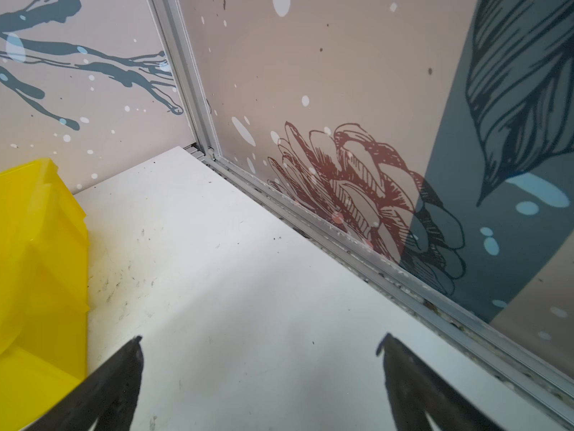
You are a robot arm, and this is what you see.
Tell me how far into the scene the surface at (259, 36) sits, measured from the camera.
25.8 centimetres

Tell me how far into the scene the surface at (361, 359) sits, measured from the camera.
18.7 centimetres

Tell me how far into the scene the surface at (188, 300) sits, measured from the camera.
22.9 centimetres

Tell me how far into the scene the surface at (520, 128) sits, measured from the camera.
15.4 centimetres

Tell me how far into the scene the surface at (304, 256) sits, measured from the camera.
25.7 centimetres

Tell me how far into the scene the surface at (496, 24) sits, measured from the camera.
13.7 centimetres

